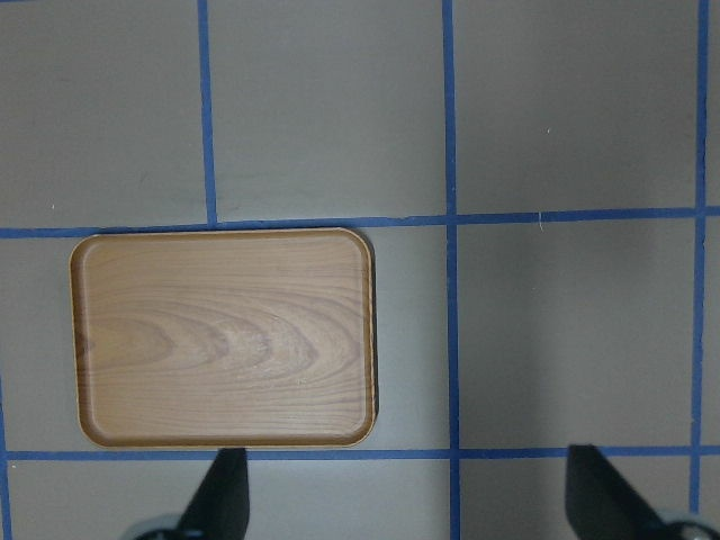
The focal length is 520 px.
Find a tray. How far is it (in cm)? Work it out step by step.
Location: (218, 338)
Endpoints: (75, 344), (372, 336)
Size in the image = sqrt((372 - 75)^2 + (344 - 336)^2) = 297 px
Actual size ≈ 31.2 cm
Distance from the camera = focal length * actual size / size in the image = 520 * 31.2 / 297 = 54.6 cm
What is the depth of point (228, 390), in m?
0.541
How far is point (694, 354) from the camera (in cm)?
51.7
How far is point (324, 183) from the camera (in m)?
0.524
